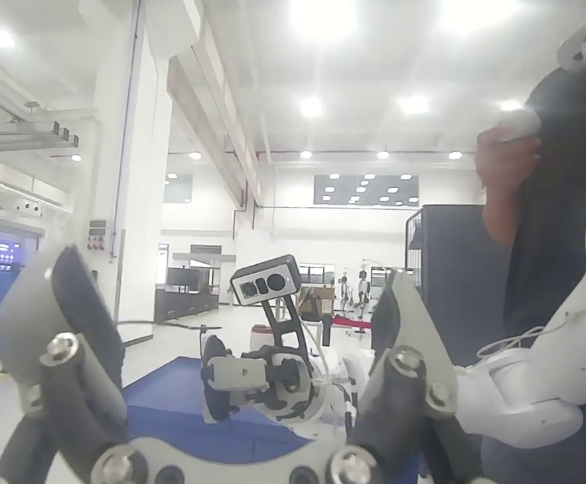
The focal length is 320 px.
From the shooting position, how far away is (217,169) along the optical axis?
7165 millimetres

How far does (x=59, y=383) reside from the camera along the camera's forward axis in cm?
6.4

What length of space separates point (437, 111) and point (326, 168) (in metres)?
2.453

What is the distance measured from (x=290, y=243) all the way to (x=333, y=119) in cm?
280.6

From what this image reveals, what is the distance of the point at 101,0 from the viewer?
4.032 meters

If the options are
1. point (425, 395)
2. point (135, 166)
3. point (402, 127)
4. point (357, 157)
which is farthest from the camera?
point (357, 157)

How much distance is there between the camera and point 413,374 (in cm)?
8.2

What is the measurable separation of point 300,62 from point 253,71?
876 mm

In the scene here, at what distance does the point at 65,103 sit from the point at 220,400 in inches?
248.06

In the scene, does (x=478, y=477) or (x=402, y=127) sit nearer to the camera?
(x=478, y=477)

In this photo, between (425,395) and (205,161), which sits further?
(205,161)

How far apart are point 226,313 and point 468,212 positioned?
5.713 meters

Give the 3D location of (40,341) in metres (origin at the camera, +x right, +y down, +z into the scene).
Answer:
(-0.066, 0.026, 0.071)

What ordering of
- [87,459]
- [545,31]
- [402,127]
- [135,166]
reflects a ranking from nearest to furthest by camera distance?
[87,459]
[135,166]
[545,31]
[402,127]

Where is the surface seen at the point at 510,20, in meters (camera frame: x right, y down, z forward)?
(3.081, -3.134, 4.849)

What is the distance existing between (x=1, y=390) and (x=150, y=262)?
278.7 cm

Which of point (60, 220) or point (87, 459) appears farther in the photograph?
point (60, 220)

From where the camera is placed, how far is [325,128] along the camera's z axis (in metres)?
7.176

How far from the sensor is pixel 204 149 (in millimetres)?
6703

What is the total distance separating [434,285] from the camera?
6.482 feet

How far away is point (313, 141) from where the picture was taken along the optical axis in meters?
7.569

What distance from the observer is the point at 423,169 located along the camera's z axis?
7.626 meters

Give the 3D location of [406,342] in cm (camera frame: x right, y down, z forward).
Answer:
(3.2, 2.8, 9.3)
